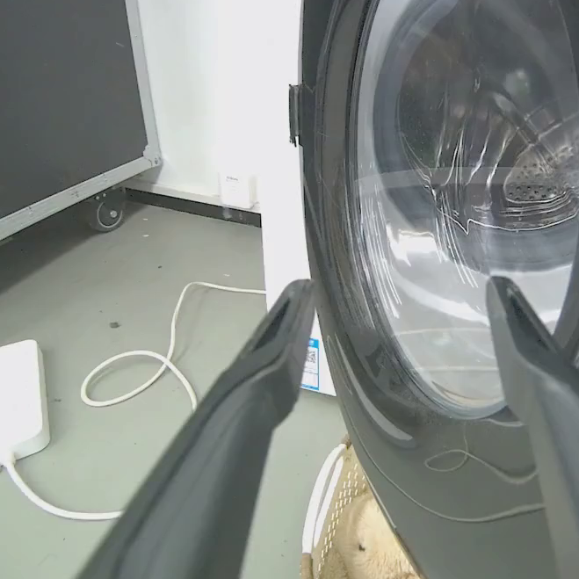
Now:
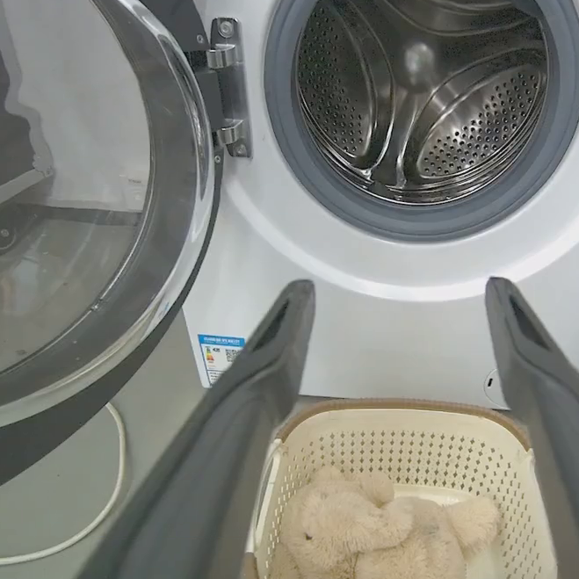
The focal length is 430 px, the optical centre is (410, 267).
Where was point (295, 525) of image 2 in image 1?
[350, 534]
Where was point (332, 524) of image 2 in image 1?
[386, 540]
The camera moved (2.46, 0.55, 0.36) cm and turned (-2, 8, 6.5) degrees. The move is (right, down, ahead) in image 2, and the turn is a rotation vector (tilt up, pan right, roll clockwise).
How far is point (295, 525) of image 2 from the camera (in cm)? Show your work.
Same point in image 1: (350, 534)
Lens distortion: small
Corrected for the turn = (350, 534) rotated by (2, -8, -6.5) degrees = (320, 528)
Disparity in x = 320 - 295 = 25 px
Pixels from centre = 320 - 410 = -90 px
Depth = (focal length * move right - pixels from centre * move ahead) / disparity = (430 * 2.46 - (-90) * 0.36) / 25 = (1057.8 - (-32.4)) / 25 = 1090.2 / 25 = 43.6 cm
